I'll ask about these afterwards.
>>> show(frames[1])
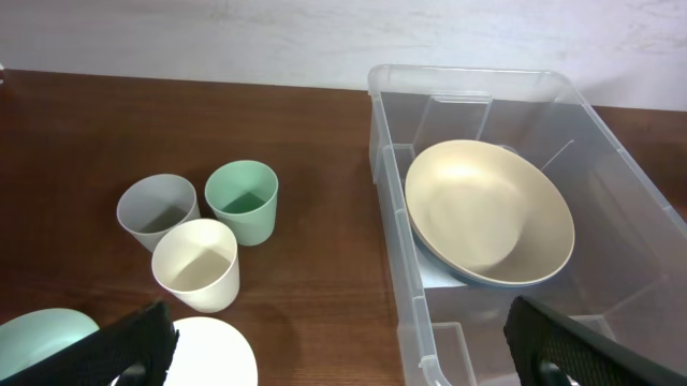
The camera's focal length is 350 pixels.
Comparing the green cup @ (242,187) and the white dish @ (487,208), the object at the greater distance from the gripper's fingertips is the white dish.
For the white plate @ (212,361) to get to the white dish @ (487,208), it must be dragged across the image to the right.
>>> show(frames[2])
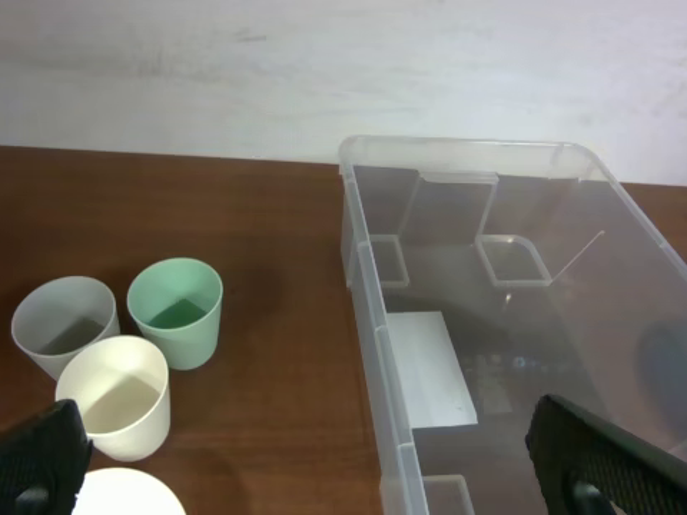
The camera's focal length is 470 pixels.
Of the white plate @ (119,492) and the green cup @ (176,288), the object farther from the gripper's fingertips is the green cup.
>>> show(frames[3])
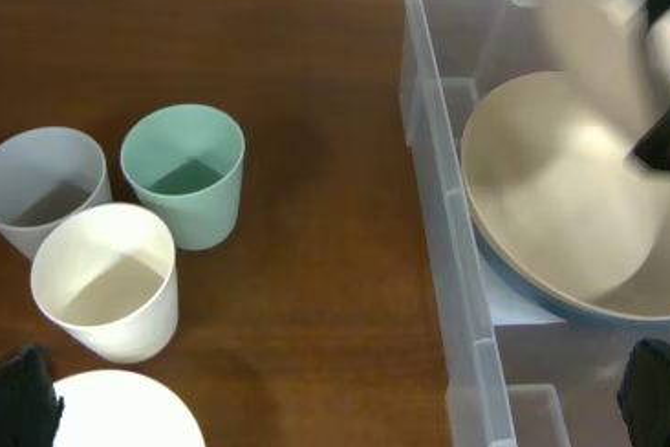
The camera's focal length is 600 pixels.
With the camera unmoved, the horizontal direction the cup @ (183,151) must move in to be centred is right.
